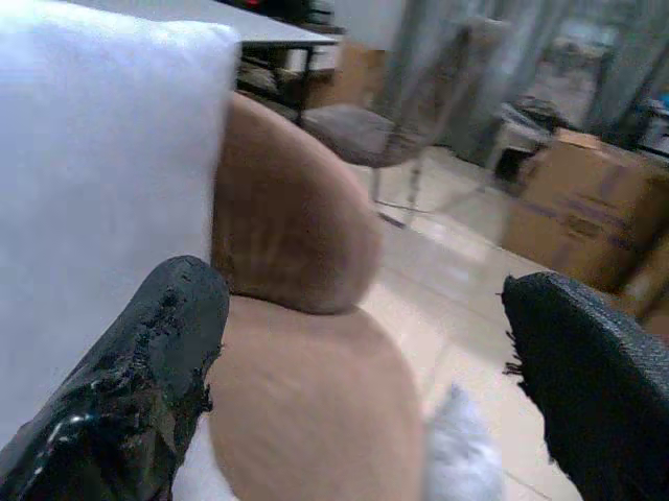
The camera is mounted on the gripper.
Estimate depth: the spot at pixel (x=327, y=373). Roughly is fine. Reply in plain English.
The distance from the camera to the spot at pixel (x=327, y=373) is 63 cm.
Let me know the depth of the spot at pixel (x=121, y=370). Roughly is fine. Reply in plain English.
Measured from the camera, the spot at pixel (x=121, y=370) is 6 cm away.
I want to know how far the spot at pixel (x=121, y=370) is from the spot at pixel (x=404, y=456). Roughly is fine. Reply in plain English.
Measured point to point, the spot at pixel (x=121, y=370) and the spot at pixel (x=404, y=456) are 58 cm apart.
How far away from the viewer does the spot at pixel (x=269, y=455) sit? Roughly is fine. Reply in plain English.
The spot at pixel (x=269, y=455) lies at roughly 50 cm from the camera.
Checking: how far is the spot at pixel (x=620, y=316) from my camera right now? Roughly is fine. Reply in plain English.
Relative to the camera, the spot at pixel (x=620, y=316) sits at a depth of 8 cm.
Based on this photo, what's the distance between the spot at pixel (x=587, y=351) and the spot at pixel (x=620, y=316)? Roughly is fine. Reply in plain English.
In the real scene, the spot at pixel (x=587, y=351) and the spot at pixel (x=620, y=316) are separated by 1 cm, point to point.
